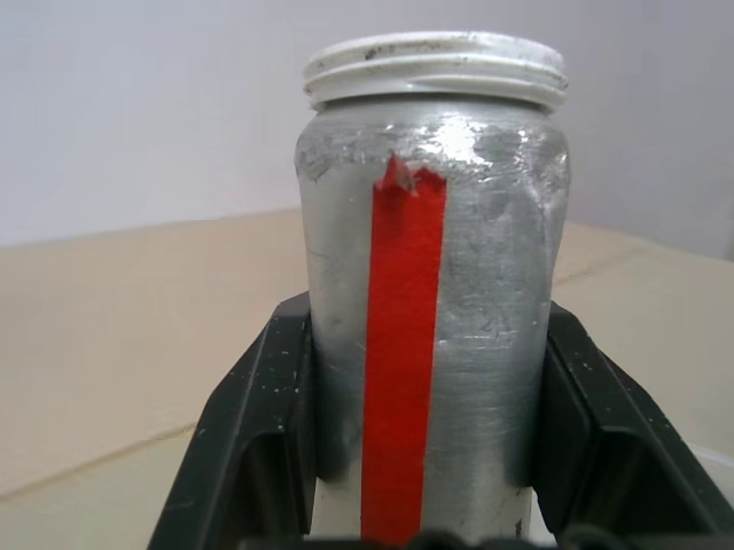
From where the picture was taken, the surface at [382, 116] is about 6.0 cm away.
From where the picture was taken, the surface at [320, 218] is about 6.6 cm away.
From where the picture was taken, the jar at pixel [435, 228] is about 5.9 cm away.
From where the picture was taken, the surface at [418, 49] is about 5.8 cm away.
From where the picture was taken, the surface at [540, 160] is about 6.2 cm away.
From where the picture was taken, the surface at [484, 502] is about 6.9 cm away.
